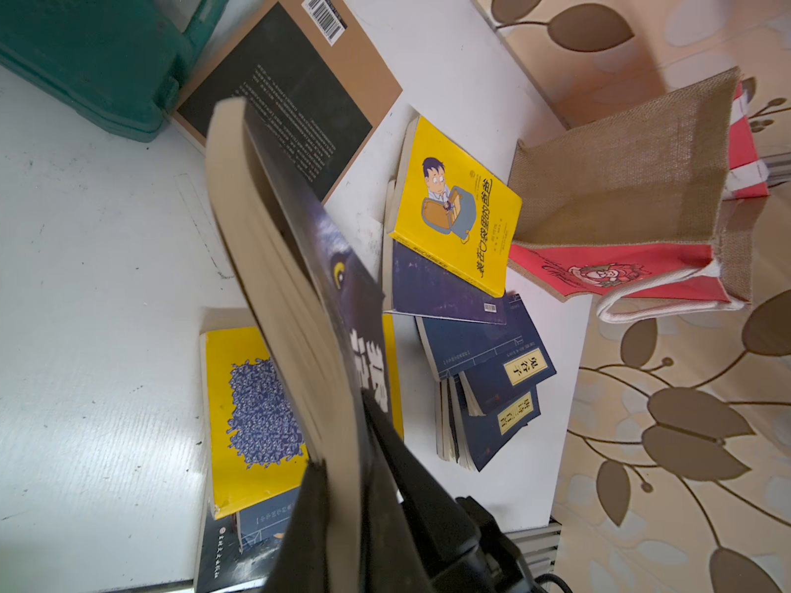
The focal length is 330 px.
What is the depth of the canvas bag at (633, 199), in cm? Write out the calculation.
Actual size ≈ 27.4 cm
Edges: (610, 116), (665, 315)
Size in the image = √((665 - 610)² + (315 - 116)²) = 206 px
Distance = focal length · actual size / size in the image = 330 · 27.4 / 206 = 43.9 cm
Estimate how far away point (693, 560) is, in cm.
56.0
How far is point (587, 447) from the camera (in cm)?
71.6
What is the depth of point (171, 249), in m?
0.277
